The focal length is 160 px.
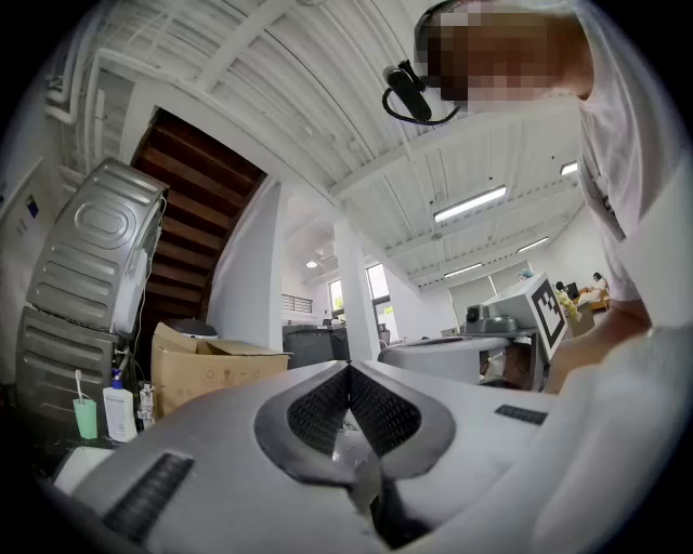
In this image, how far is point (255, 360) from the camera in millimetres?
575

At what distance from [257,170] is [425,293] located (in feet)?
20.122

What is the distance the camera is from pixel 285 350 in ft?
3.989

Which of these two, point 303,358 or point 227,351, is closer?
point 227,351

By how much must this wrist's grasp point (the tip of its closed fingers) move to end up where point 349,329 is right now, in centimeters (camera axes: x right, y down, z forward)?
(1.2, 49.9, 152.8)

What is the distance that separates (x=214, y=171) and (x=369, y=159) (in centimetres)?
170.6

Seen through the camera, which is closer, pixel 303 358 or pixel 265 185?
pixel 303 358

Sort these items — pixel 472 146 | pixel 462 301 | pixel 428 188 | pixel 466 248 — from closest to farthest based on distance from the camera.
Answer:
1. pixel 472 146
2. pixel 428 188
3. pixel 466 248
4. pixel 462 301

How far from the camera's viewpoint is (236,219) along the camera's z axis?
162.5 cm

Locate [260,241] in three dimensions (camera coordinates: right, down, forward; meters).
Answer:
(-0.796, -0.316, 1.379)

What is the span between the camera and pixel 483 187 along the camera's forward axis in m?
2.042

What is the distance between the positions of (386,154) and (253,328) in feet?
7.137

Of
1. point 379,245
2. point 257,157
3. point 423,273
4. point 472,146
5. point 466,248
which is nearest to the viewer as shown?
point 257,157

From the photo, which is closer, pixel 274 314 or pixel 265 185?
pixel 274 314

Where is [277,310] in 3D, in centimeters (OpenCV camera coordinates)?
(-47.1, 23.0, 104.6)

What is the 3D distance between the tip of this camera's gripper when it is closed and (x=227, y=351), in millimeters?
784

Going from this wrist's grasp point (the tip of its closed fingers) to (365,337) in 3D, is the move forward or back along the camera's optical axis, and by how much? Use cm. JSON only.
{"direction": "forward", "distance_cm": 139.3}

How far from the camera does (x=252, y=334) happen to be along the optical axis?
3.432 ft

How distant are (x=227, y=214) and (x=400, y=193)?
2.305 m

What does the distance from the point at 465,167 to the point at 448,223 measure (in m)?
1.302

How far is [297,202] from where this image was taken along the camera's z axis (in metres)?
2.413

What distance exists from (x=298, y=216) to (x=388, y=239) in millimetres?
1788

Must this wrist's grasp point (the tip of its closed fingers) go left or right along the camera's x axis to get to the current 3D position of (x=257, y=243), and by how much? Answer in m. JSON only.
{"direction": "left", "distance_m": 0.861}

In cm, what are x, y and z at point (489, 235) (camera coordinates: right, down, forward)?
(370.3, -106.3, 338.5)

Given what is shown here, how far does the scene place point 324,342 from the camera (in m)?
1.460

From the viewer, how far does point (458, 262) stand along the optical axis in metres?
4.304

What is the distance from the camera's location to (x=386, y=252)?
11.225 feet
